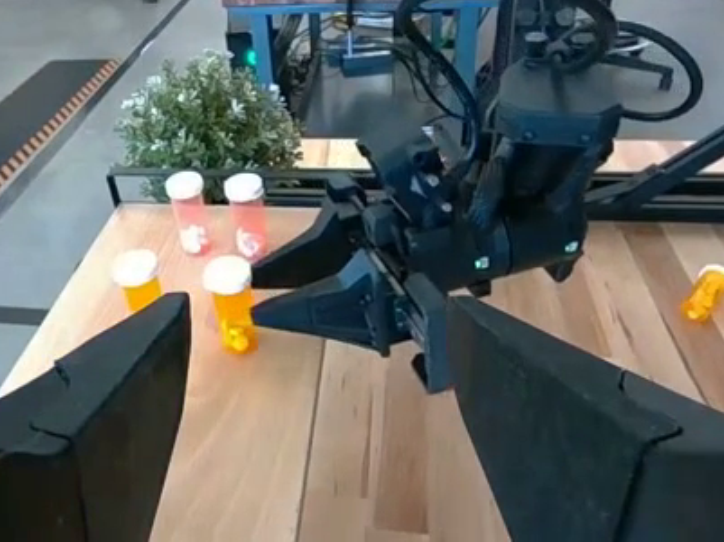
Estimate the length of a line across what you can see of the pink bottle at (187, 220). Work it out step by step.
Actual size ≈ 6.5 cm
Edges: (182, 171), (192, 254)
Apparent size = √((192 − 182)² + (254 − 171)²) = 84 px
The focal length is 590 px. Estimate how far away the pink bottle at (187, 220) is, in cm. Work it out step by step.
Distance from the camera = focal length × actual size ÷ apparent size = 590 × 6.5 ÷ 84 = 45.7 cm
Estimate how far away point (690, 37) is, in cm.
301.6
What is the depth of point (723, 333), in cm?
52.1
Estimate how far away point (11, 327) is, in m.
1.800
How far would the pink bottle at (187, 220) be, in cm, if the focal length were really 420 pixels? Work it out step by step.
Distance from the camera = focal length × actual size ÷ apparent size = 420 × 6.5 ÷ 84 = 32.5 cm
